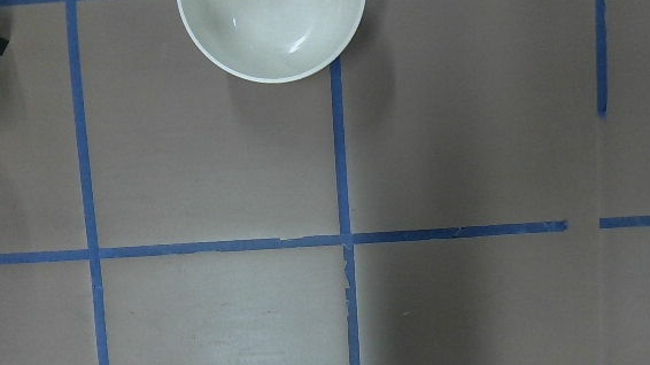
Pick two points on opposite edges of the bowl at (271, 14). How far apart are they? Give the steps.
Real span ≈ 14.1 cm
Edge pixels: (180, 16), (361, 16)
Apparent span = 361 - 180 = 181 px
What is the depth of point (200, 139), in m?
0.49
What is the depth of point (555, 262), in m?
0.50
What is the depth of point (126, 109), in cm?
49.3
